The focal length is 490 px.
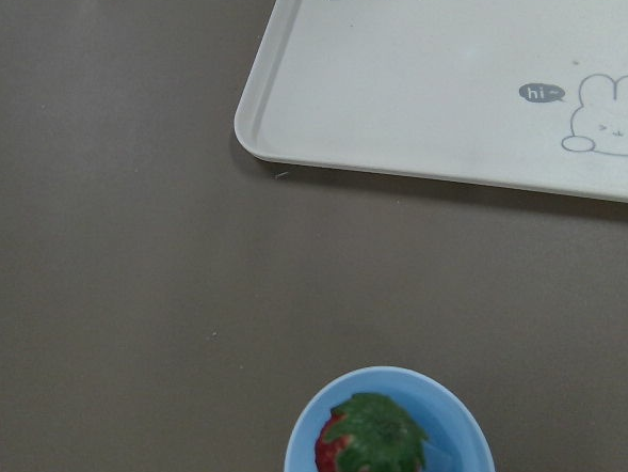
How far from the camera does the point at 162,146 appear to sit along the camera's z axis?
1.209 feet

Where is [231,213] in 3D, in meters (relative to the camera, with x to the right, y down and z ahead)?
(-0.055, -0.015, 0.334)

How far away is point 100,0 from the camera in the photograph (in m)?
0.452

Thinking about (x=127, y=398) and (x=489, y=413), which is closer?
(x=489, y=413)

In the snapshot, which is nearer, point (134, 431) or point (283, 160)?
point (134, 431)

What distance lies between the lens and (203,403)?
28.5cm

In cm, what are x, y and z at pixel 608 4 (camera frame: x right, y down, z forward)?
(20.8, -16.3, 34.4)

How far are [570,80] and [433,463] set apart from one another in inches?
10.28

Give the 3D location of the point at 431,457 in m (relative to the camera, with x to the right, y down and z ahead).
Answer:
(0.050, 0.094, 0.207)

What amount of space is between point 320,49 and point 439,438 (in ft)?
0.948

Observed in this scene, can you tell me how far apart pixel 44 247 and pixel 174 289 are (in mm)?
109

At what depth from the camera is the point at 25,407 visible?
30.5 centimetres

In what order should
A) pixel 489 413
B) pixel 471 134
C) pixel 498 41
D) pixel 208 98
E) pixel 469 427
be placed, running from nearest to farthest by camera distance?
pixel 469 427, pixel 489 413, pixel 471 134, pixel 498 41, pixel 208 98

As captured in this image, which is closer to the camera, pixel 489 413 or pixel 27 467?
pixel 489 413

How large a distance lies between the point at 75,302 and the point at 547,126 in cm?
32.8

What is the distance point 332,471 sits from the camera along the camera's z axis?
0.476 feet

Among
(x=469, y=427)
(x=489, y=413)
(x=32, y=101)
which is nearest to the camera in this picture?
(x=469, y=427)

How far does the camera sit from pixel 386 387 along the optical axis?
20.2 cm

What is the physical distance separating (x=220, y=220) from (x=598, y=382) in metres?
0.241

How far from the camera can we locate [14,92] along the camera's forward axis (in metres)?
0.423

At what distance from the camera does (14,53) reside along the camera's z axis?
1.458 ft

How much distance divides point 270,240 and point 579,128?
209mm

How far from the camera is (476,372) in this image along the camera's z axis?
0.264m
